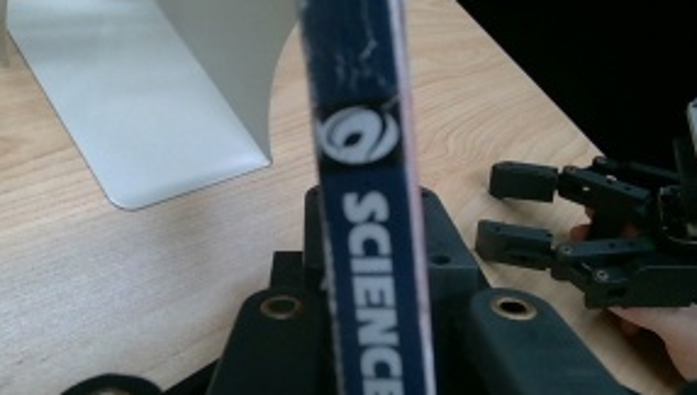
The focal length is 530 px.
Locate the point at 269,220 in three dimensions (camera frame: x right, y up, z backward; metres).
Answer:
(-0.039, -0.011, -0.253)

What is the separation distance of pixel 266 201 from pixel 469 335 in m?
0.20

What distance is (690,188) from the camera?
0.26 m

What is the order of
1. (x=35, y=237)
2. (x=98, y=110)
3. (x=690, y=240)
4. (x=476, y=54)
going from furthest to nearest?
1. (x=476, y=54)
2. (x=690, y=240)
3. (x=98, y=110)
4. (x=35, y=237)

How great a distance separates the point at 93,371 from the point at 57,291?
0.108ft

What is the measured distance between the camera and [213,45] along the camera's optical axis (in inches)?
10.86

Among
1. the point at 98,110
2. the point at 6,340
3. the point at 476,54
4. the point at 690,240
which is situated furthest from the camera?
the point at 476,54

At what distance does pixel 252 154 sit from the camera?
270mm

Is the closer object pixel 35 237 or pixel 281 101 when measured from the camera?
pixel 35 237

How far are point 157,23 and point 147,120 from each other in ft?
0.25

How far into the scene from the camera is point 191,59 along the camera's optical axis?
0.947 ft

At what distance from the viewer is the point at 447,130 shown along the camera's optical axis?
0.38 meters

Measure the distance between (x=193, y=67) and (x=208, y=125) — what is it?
0.04m

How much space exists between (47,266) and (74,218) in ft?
0.08

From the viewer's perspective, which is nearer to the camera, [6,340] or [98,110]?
[6,340]

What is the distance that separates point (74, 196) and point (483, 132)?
28.7 cm

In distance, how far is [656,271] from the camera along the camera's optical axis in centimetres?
26.7

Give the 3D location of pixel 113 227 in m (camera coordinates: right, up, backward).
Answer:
(-0.097, -0.012, -0.211)

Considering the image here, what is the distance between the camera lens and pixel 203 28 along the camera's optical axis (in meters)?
0.28

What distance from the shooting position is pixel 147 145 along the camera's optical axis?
242 mm

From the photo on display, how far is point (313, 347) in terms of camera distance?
0.07m

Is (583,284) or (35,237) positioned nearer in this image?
(35,237)

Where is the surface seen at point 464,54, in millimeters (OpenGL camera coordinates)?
(98, 122, -459)
